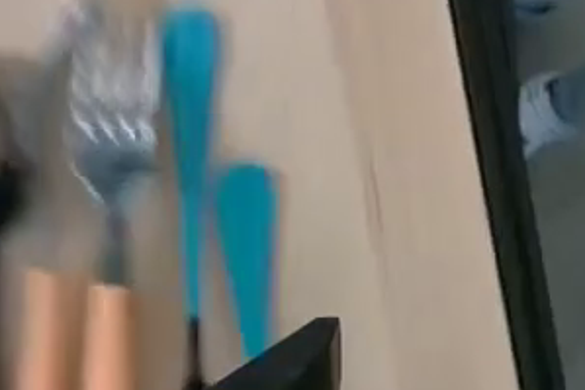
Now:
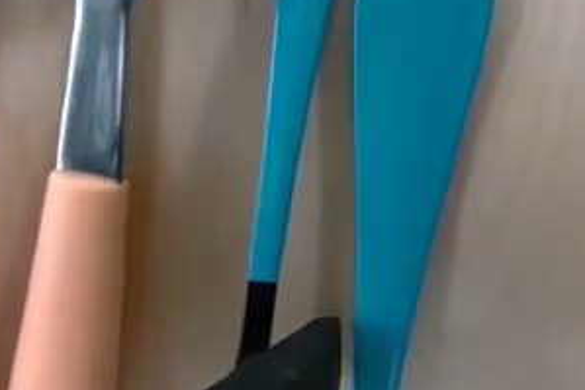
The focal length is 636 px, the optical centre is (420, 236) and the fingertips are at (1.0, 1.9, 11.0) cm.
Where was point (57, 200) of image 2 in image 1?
[95, 299]
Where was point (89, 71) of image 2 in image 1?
[106, 240]
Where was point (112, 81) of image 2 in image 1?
[116, 243]
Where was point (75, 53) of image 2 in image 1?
[100, 234]
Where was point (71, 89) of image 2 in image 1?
[99, 249]
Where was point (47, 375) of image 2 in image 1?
[101, 387]
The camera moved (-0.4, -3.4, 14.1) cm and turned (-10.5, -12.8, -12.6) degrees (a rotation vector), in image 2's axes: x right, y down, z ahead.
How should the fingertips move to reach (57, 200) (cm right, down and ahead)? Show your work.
In image 1: (95, 299)
Lens distortion: small
Without the rotation = (95, 299) rotated by (10.5, 12.8, 12.6) degrees = (263, 130)
Parallax in x = 263 - 57 = 206 px
Pixels from centre = 263 - 420 = -157 px
Depth = (focal length * move right - pixels from centre * move ahead) / parallax = (636 * (-0.4) - (-157) * 14.1) / 206 = (-254.4 - (-2213.7)) / 206 = 1959.3 / 206 = 9.5 cm
Right of the camera = (x - centre x) * depth / focal length = (57 - 420) * 9.5 / 636 = -5.4 cm
Down from the camera = (y - centre y) * depth / focal length = (200 - 236) * 9.5 / 636 = -0.5 cm
From the fingertips = (right, down, depth) - fingertips = (-5.4, -0.5, 9.5) - (1.0, 1.9, 11.0) = (-6.4, -2.4, -1.5) cm
Between the fingers? no
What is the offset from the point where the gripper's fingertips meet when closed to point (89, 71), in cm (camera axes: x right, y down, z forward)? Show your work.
In image 1: (106, 240)
Lens distortion: small
Without the rotation = (106, 240) rotated by (10.5, 12.8, 12.6) degrees = (280, 77)
Parallax in x = 280 - 89 = 191 px
Pixels from centre = 280 - 420 = -140 px
Depth = (focal length * move right - pixels from centre * move ahead) / parallax = (636 * (-0.4) - (-140) * 14.1) / 191 = (-254.4 - (-1974)) / 191 = 1719.6 / 191 = 9.0 cm
Right of the camera = (x - centre x) * depth / focal length = (89 - 420) * 9.0 / 636 = -4.7 cm
Down from the camera = (y - centre y) * depth / focal length = (71 - 236) * 9.0 / 636 = -2.3 cm
From the fingertips = (right, down, depth) - fingertips = (-4.7, -2.3, 9.0) - (1.0, 1.9, 11.0) = (-5.7, -4.2, -2.0) cm
Between the fingers? no
